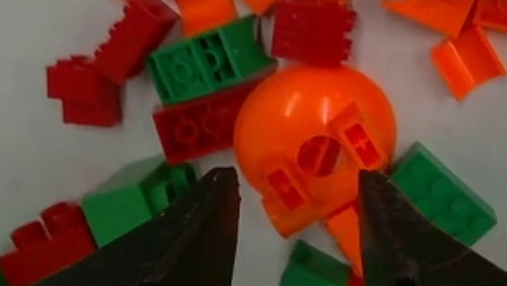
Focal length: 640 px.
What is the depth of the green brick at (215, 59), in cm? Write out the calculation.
Physical size ≈ 3.2 cm
Edges: (155, 82), (258, 44)
Apparent size = √((258 - 155)² + (82 - 44)²) = 110 px
Distance = focal length × physical size / apparent size = 640 × 3.2 / 110 = 18.6 cm
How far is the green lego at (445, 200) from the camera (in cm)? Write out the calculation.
Physical size ≈ 3.2 cm
Edges: (401, 160), (482, 234)
Apparent size = √((482 - 401)² + (234 - 160)²) = 110 px
Distance = focal length × physical size / apparent size = 640 × 3.2 / 110 = 18.6 cm
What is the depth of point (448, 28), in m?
0.168
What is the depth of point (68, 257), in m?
0.182
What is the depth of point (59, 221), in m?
0.185
